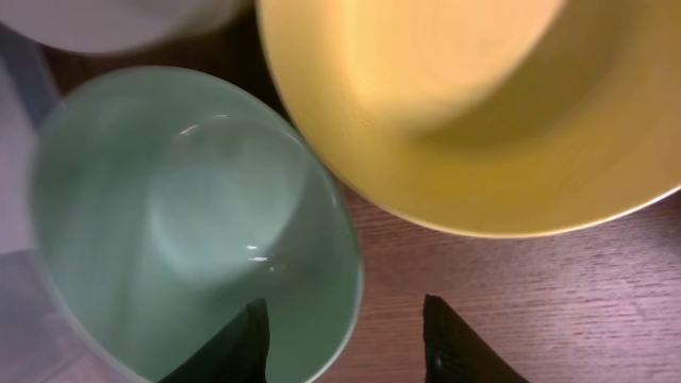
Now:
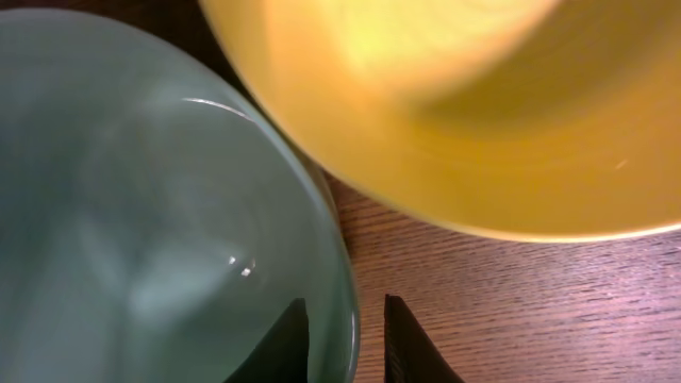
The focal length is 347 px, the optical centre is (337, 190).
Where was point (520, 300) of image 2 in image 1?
[485, 286]
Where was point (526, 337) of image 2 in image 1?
[488, 316]
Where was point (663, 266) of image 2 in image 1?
[593, 265]
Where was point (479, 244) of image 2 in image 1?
[456, 240]
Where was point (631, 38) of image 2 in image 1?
[570, 96]
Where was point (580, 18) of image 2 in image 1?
[535, 78]
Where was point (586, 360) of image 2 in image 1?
[534, 336]
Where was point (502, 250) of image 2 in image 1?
[473, 245]
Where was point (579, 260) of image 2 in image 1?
[531, 257]
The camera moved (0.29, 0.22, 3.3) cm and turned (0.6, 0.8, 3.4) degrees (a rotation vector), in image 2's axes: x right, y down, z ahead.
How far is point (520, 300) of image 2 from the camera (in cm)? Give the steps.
Same point in image 1: (485, 286)
Lens distortion: small
With the camera's turn undone = (485, 286) rotated by (-0.6, -0.8, -3.4) degrees = (485, 281)
Parallax in x = 485 - 520 = -35 px
Pixels from centre = 485 - 337 = 148 px
Depth = (focal length * move right - pixels from centre * move ahead) / parallax = (347 * 0.29 - 148 * 3.3) / (-35) = (100.63 - 488.4) / (-35) = -387.77 / (-35) = 11.1 cm
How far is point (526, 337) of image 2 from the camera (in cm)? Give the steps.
Same point in image 1: (488, 316)
Lens distortion: small
With the camera's turn undone = (488, 316) rotated by (-0.6, -0.8, -3.4) degrees = (490, 310)
Parallax in x = 490 - 526 = -36 px
Pixels from centre = 490 - 337 = 153 px
Depth = (focal length * move right - pixels from centre * move ahead) / parallax = (347 * 0.29 - 153 * 3.3) / (-36) = (100.63 - 504.9) / (-36) = -404.27 / (-36) = 11.2 cm
